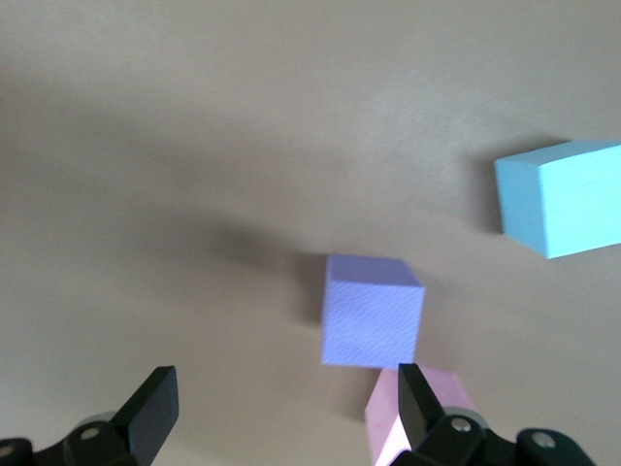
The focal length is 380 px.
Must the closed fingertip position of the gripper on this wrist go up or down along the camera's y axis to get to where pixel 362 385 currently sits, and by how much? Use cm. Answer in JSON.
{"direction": "down", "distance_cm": 6.9}

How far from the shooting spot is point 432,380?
299mm

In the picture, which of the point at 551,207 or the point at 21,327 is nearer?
the point at 551,207

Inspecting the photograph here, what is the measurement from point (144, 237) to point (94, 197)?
4.7cm

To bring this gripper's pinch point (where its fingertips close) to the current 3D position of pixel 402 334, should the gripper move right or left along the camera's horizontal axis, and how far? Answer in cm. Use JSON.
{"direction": "right", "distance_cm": 6.9}

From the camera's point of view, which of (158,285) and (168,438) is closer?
(158,285)

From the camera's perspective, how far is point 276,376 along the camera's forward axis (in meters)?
0.32

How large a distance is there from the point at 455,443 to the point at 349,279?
15.2cm

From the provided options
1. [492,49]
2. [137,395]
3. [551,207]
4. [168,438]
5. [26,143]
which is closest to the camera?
[137,395]

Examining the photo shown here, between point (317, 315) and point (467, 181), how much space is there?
154mm

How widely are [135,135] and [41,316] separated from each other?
0.18m

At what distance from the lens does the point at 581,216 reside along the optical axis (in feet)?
0.73

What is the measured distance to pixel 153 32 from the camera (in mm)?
255

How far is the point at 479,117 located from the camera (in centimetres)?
26.4

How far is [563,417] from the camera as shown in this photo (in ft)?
1.06

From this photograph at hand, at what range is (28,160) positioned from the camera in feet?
0.92

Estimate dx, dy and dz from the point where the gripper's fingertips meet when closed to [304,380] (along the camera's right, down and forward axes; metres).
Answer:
(0.003, 0.064, 0.156)

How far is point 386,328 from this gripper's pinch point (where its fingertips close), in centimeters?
10.0

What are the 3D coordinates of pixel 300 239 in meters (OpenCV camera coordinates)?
(-0.010, 0.004, 0.290)

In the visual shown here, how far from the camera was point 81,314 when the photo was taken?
12.22 inches

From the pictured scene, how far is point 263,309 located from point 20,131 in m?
0.22

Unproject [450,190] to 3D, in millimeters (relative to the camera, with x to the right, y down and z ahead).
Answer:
(102, -32, 278)

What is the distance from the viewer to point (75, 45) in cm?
25.9

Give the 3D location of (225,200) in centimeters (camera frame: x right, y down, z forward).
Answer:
(-6.6, -2.6, 28.3)

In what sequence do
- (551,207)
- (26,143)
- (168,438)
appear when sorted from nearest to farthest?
(551,207)
(26,143)
(168,438)

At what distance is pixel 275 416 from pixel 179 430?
88 mm

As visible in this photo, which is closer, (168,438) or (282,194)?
(282,194)
